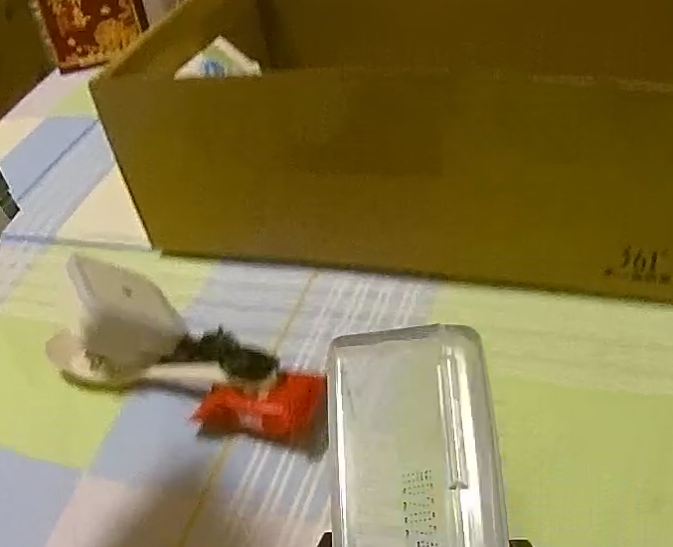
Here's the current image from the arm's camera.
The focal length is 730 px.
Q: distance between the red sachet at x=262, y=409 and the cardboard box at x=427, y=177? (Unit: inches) 5.5 inches
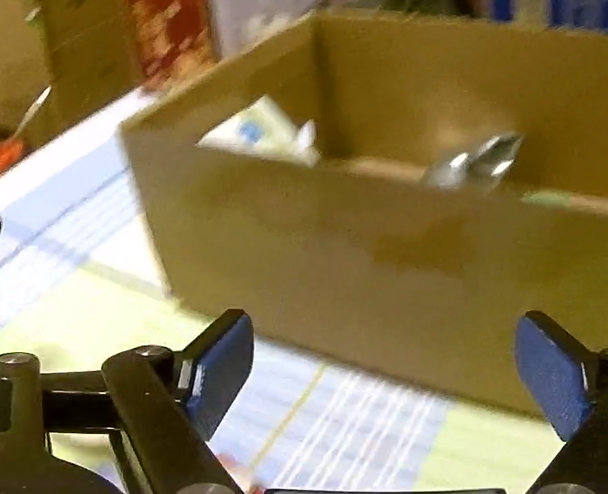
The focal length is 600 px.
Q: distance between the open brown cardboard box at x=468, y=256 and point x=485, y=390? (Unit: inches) 3.3 inches
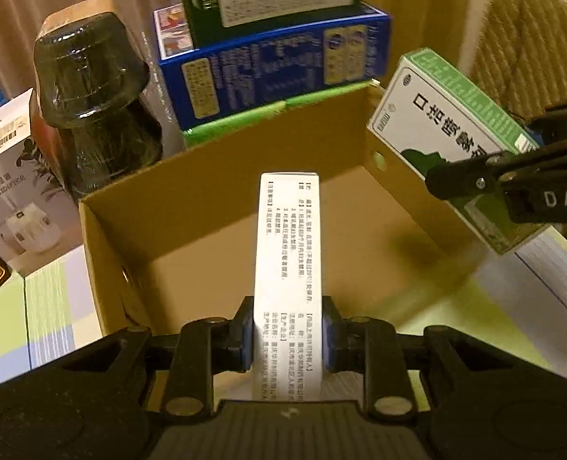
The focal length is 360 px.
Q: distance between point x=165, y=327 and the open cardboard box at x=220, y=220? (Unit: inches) 5.4 inches
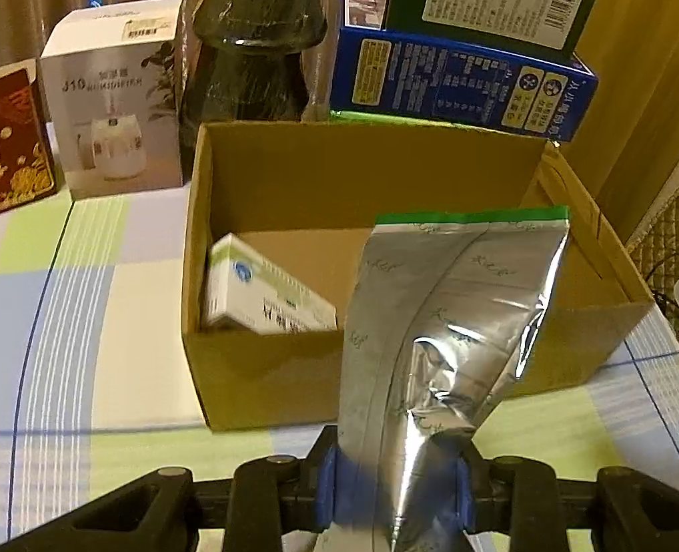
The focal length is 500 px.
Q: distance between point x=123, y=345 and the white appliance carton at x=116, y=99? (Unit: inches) 9.2 inches
